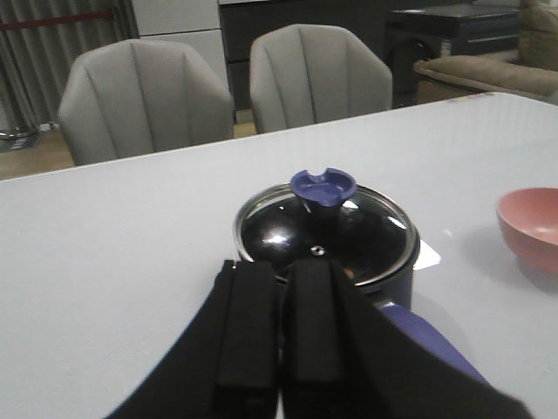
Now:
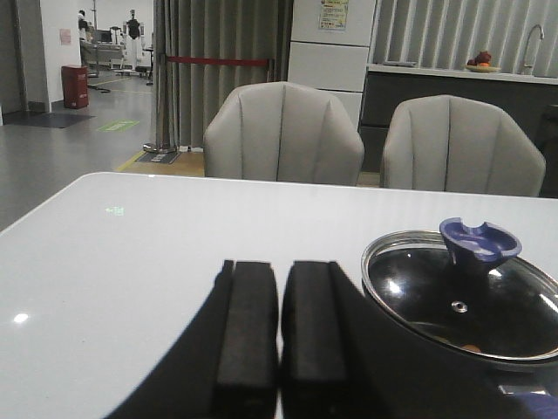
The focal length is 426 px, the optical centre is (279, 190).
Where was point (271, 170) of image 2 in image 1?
[145, 137]
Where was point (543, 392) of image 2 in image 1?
[392, 303]
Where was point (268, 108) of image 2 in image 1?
[121, 73]
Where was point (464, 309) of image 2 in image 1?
[322, 251]
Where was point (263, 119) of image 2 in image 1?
[120, 85]
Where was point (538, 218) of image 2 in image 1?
[388, 131]
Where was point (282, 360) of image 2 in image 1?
on the gripper
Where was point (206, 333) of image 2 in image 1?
on the gripper
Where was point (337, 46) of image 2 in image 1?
out of view
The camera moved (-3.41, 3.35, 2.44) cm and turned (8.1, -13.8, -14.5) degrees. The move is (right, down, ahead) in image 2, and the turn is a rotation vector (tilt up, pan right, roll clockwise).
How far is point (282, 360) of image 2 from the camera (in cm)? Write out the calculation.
Same point in image 1: it moves with the camera, so can't triangulate
Depth ≈ 9.0 cm
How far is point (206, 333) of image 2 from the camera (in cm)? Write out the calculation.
Same point in image 1: it moves with the camera, so can't triangulate
Depth ≈ 8.5 cm
